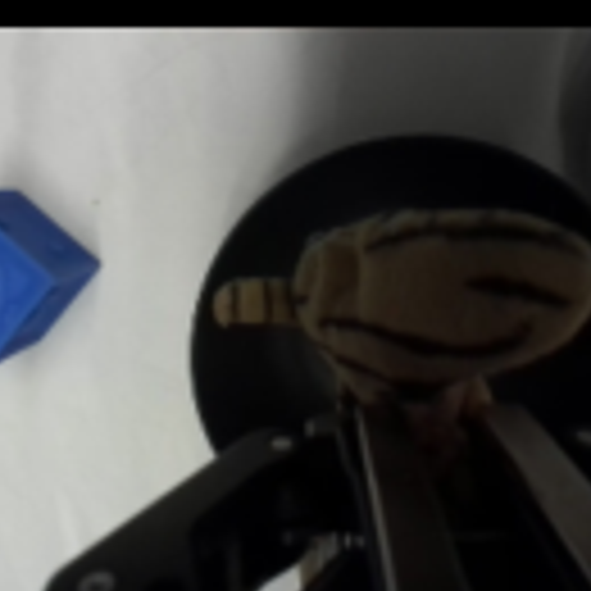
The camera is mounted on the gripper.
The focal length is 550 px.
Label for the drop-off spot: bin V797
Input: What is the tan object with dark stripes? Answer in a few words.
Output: a striped plush toy
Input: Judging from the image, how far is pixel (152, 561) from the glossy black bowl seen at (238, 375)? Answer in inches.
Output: 6.5
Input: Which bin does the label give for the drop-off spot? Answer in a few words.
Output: bin V797
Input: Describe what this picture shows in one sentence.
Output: A gripper is at a striped tan plush toy over a round black dish, with part of a blue block to the left on a white cloth.
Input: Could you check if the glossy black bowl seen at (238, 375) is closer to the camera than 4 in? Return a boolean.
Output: False
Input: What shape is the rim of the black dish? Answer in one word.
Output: Round
